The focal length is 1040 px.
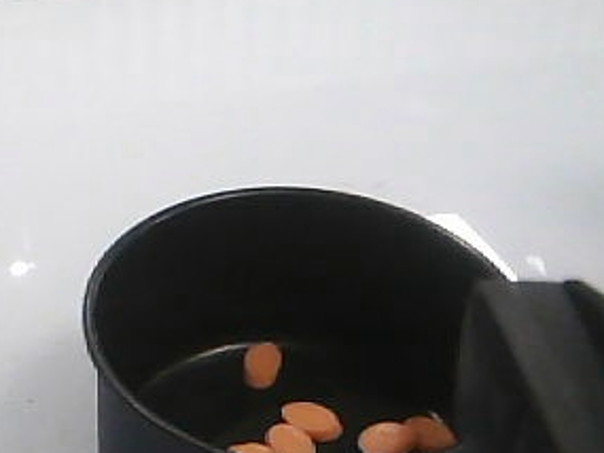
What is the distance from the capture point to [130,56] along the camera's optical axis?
0.78 m

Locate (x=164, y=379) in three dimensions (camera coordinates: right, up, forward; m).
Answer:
(-0.062, -0.069, 0.477)

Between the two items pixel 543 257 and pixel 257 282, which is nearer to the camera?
pixel 257 282

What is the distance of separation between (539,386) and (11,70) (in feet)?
2.30

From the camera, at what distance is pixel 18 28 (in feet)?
2.63

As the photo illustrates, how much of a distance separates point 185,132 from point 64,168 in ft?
0.29

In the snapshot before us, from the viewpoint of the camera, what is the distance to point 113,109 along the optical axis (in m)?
0.70

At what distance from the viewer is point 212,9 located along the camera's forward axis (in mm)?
863

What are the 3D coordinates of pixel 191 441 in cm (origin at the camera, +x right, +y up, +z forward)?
(-3.6, -6.8, 34.2)

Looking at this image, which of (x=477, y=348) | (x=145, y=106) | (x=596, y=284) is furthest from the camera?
(x=145, y=106)

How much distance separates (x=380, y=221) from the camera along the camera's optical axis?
0.46 m

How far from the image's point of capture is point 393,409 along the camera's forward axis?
476 mm

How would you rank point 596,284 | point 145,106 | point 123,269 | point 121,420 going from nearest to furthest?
point 121,420 < point 123,269 < point 596,284 < point 145,106

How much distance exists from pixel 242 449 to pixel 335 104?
338mm

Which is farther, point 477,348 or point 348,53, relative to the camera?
point 348,53

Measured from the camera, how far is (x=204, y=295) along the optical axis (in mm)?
478

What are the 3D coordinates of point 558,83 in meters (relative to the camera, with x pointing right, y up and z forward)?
(0.188, 0.106, 0.786)

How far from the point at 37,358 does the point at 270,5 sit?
47.7 centimetres

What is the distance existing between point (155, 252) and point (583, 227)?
28.5 centimetres

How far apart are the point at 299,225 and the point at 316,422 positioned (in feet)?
0.28

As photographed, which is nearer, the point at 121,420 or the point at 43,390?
the point at 121,420

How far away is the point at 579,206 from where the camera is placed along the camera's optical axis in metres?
0.64

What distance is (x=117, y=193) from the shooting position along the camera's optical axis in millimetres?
613
